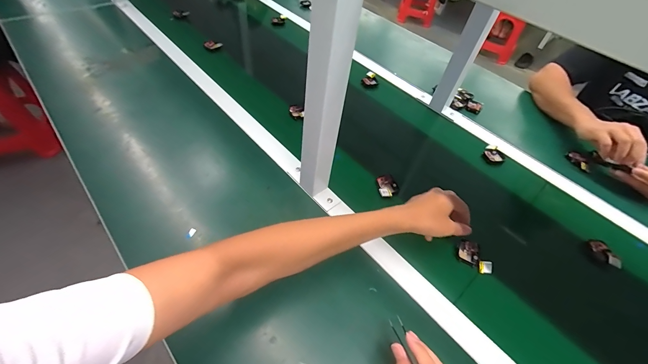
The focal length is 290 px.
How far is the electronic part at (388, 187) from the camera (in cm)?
57.0
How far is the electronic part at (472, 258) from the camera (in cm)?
49.1
